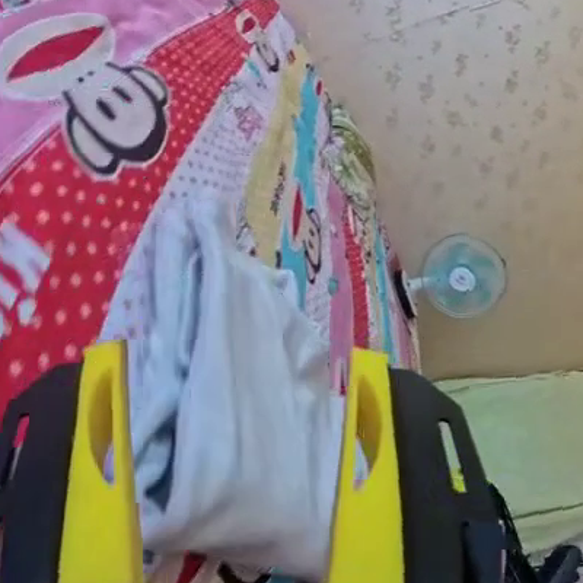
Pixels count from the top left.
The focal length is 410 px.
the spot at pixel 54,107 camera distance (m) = 0.28
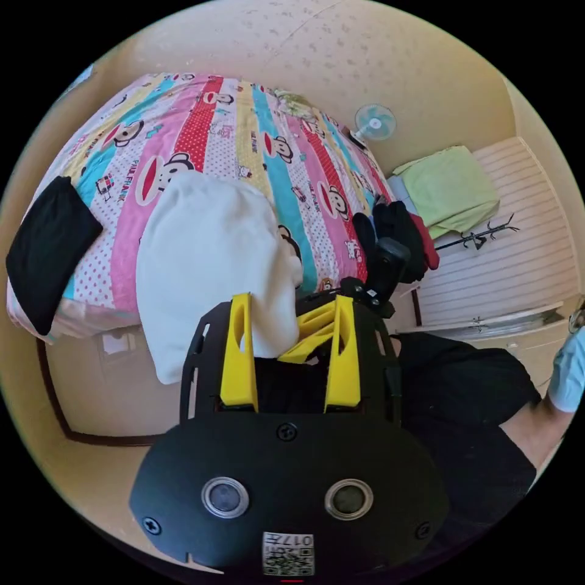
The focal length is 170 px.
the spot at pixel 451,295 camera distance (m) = 1.79
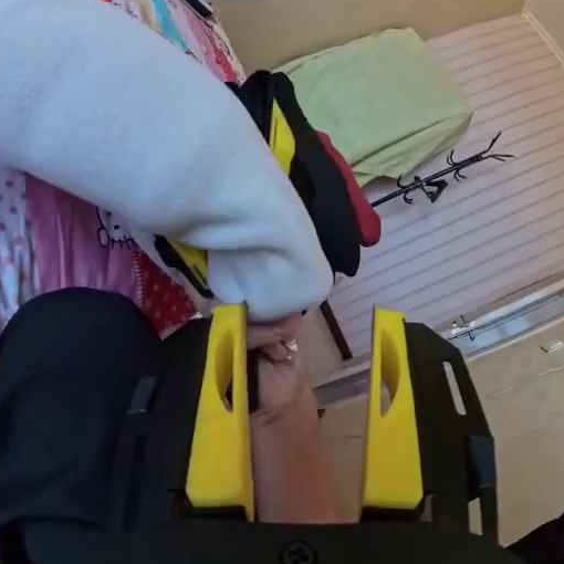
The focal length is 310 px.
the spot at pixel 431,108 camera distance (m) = 1.75
